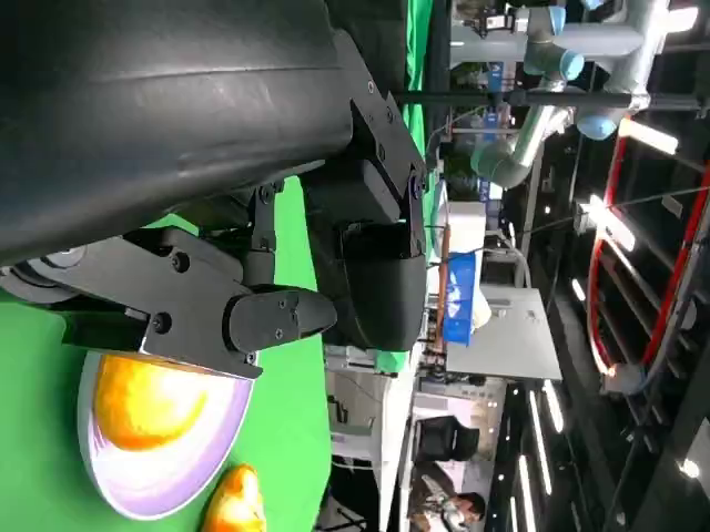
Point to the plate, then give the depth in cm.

(x=168, y=482), 32 cm

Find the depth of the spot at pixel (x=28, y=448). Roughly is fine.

22 cm.

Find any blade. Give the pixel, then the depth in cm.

Can't see any blade.

